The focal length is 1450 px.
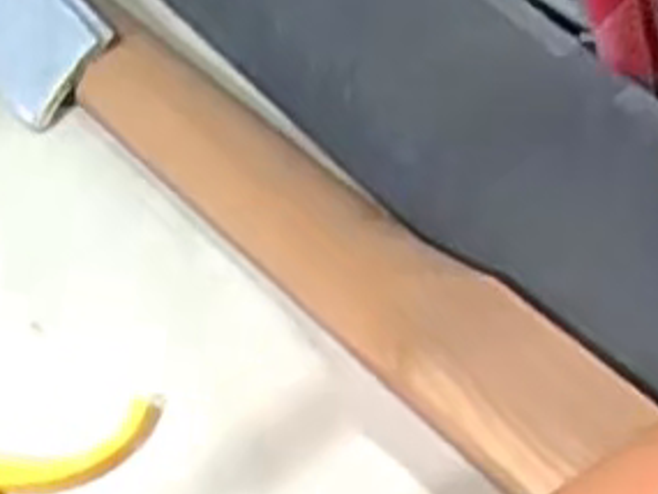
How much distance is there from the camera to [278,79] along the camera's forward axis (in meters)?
0.606

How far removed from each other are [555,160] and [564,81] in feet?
0.108

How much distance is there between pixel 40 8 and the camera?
24.91 inches

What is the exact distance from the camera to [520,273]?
55.4 cm

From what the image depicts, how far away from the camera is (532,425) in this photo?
1.754 ft

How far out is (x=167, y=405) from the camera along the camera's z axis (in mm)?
563

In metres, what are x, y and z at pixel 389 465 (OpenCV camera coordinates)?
(0.022, 0.081, 0.549)

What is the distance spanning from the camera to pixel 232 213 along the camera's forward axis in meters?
0.600

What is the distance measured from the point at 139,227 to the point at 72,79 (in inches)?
2.98

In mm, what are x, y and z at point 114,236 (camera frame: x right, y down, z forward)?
(-91, -4, 607)

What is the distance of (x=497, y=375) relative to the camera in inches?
21.33

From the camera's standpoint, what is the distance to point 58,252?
60.4cm

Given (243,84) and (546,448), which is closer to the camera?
(546,448)

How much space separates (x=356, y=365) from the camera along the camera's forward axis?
1.861ft

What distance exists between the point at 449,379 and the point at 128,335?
0.427ft

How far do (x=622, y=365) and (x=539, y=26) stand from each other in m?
0.128

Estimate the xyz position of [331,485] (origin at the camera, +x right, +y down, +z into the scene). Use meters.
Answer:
(0.000, 0.089, 0.548)

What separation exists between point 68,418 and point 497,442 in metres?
0.163

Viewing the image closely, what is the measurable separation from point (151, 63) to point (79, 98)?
0.035m
